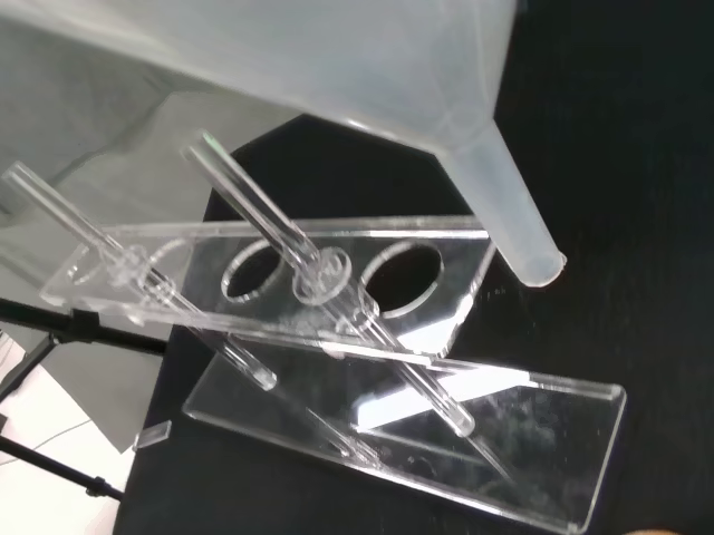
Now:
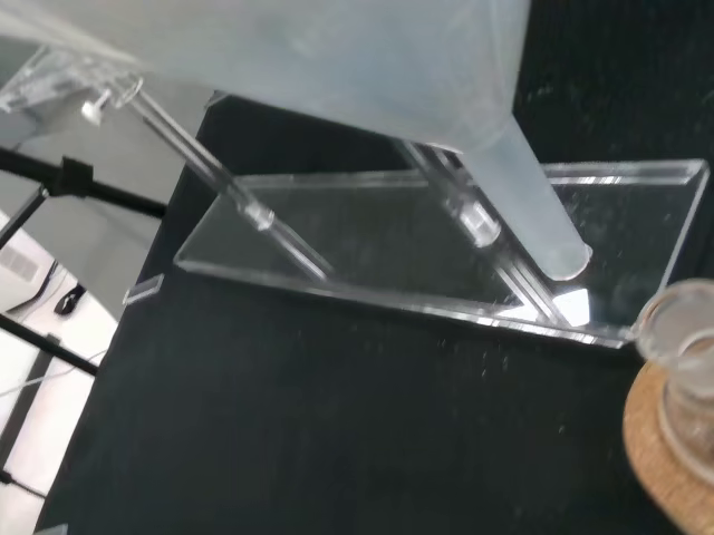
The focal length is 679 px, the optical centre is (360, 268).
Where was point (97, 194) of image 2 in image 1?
[102, 337]
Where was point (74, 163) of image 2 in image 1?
[82, 312]
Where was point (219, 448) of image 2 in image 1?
out of view
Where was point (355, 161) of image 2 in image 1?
hidden
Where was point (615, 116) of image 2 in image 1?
[555, 330]
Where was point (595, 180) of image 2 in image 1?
[545, 386]
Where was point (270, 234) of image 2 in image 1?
[274, 395]
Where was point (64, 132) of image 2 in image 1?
[29, 227]
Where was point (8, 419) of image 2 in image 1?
out of view
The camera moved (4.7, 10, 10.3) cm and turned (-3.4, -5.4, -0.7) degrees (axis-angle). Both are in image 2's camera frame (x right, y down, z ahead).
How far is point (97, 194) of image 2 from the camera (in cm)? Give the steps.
Same point in image 1: (102, 337)
Lens distortion: small
Corrected for the turn = (102, 337) rotated by (3.4, 5.4, 0.7) degrees = (173, 292)
Shift in y = 292 - 194 = 98 px
Pixels from centre = 292 - 268 = 24 px
Depth = (focal length · move down - pixels from centre · move ahead) / shift = (679 · 10 - 24 · 10.3) / 98 = (6790 - 247.2) / 98 = 6542.8 / 98 = 66.8 cm
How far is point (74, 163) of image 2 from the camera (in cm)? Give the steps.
Same point in image 1: (82, 312)
Lens distortion: small
Corrected for the turn = (82, 312) rotated by (3.4, 5.4, 0.7) degrees = (154, 268)
Shift in y = 268 - 163 = 105 px
Pixels from centre = 268 - 268 = 0 px
Depth = (focal length · move down - pixels from centre · move ahead) / shift = (679 · 10 - 0 · 10.3) / 105 = (6790 - 0) / 105 = 6790 / 105 = 64.7 cm
